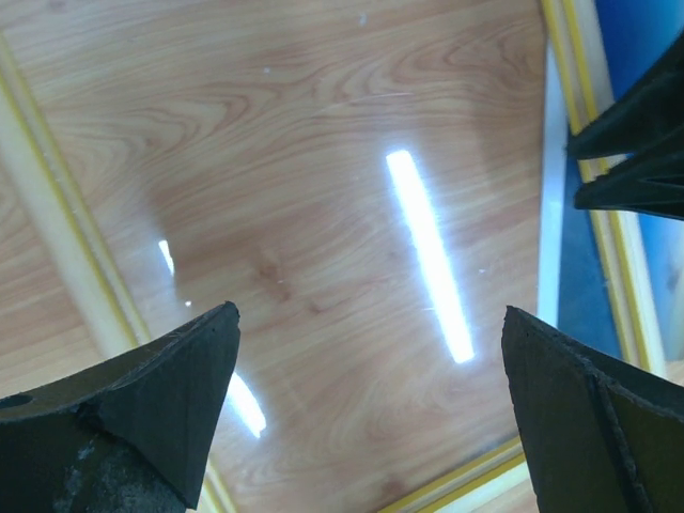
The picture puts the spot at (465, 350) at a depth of 31.4 cm.
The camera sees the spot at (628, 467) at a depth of 7.3 cm.
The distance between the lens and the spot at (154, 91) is 24.9 cm.
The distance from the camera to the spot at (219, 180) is 26.2 cm.
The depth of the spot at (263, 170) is 26.7 cm.
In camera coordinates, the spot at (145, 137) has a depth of 25.1 cm.
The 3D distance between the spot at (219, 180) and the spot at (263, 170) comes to 2.5 cm.
